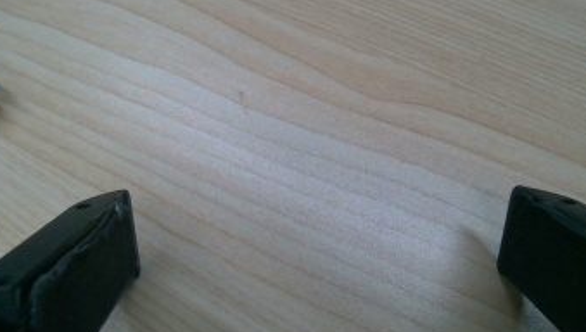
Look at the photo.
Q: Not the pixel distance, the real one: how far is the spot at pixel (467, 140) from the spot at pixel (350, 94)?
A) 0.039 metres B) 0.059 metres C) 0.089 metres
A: A
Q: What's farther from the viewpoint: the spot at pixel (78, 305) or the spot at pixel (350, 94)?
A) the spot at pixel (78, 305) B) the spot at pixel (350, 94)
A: B
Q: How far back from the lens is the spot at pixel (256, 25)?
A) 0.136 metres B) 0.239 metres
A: A
